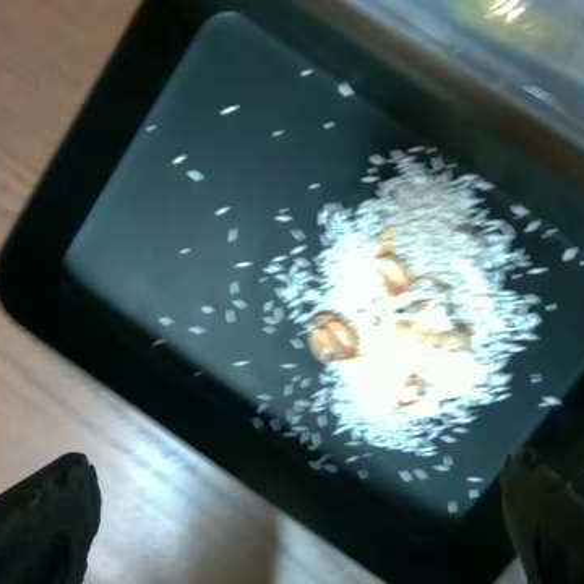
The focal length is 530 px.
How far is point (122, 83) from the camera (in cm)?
23.4
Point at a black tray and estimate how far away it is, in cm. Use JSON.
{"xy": [91, 297], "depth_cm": 28.0}
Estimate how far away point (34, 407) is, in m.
0.295
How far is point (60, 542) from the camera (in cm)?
8.2
